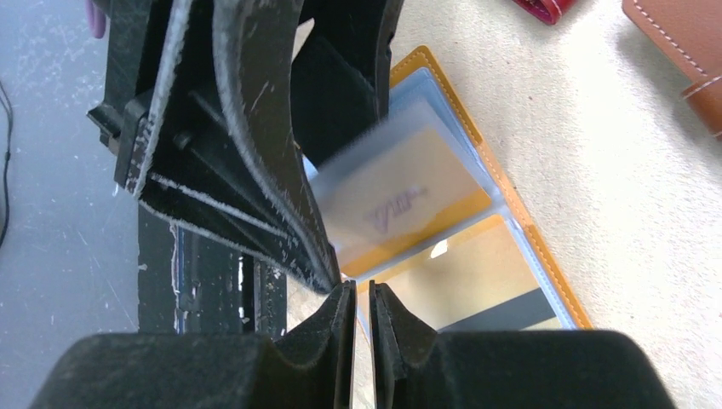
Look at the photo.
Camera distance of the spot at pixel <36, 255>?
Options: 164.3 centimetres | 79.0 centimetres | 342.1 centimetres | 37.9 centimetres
37.9 centimetres
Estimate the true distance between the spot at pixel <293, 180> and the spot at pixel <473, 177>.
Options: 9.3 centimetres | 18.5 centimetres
9.3 centimetres
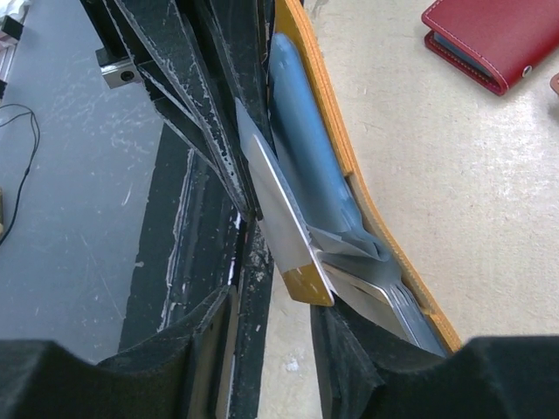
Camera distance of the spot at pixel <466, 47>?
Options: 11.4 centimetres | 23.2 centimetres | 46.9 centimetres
23.2 centimetres
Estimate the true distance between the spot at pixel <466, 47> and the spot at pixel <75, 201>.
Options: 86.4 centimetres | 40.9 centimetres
40.9 centimetres
